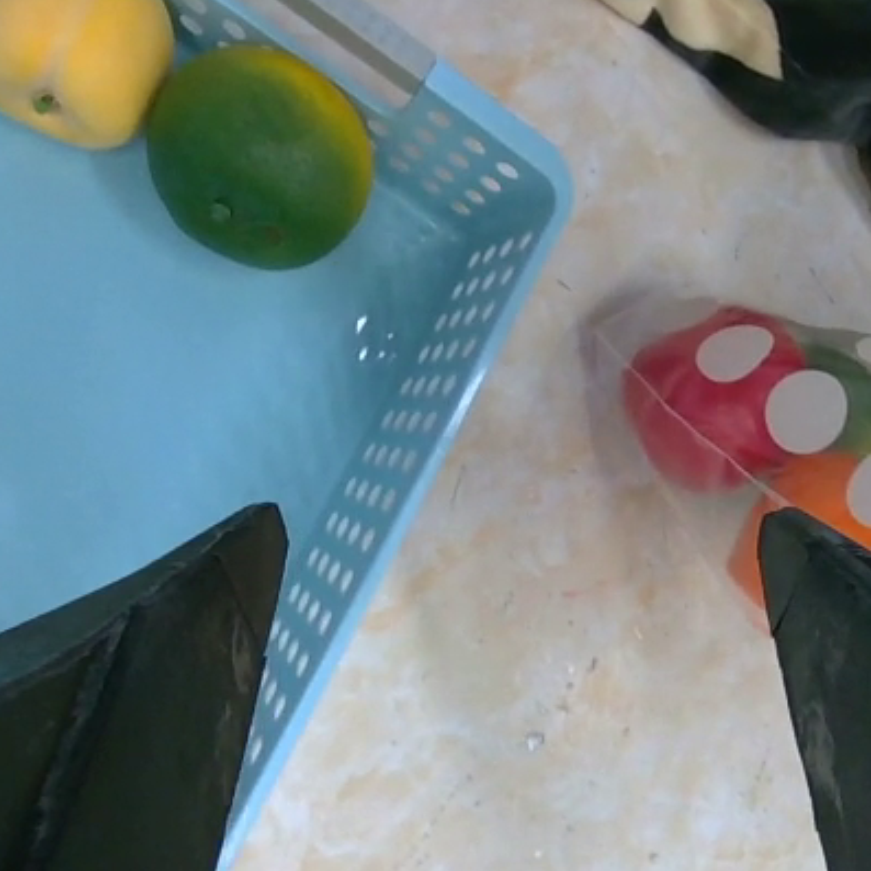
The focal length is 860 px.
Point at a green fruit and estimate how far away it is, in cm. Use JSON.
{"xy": [259, 156], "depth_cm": 27.5}
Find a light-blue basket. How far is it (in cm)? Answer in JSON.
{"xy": [51, 387], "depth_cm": 30.7}
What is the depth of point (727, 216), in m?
0.429
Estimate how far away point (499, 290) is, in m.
0.302
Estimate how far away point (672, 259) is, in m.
0.416
